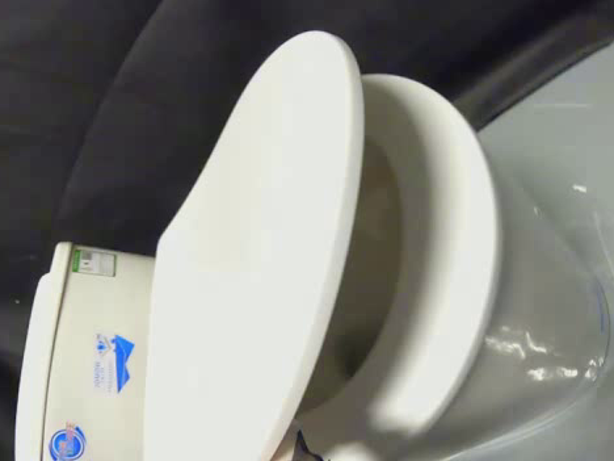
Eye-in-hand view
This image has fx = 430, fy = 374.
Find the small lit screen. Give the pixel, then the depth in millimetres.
small lit screen not found
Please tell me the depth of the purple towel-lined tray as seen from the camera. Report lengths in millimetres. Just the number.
not in view
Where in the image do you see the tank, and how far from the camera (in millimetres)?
87,368, 477 mm
